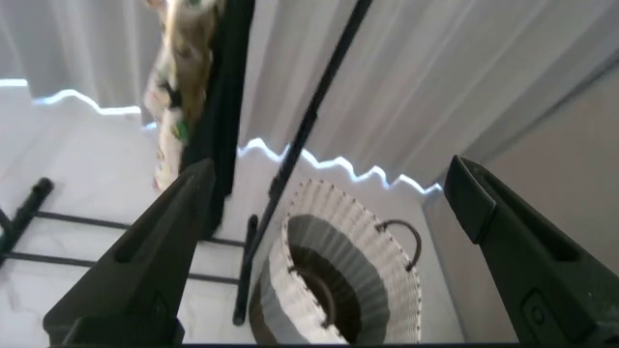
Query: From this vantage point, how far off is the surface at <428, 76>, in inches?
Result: Approximately 48.3 inches.
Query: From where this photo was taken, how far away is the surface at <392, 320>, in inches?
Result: Approximately 35.2 inches.
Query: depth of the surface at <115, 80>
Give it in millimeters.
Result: Approximately 1260 millimeters.
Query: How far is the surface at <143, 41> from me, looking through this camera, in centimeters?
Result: Approximately 112.8 centimeters.
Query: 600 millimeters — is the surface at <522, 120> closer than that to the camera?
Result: No.
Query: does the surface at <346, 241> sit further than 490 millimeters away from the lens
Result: Yes.
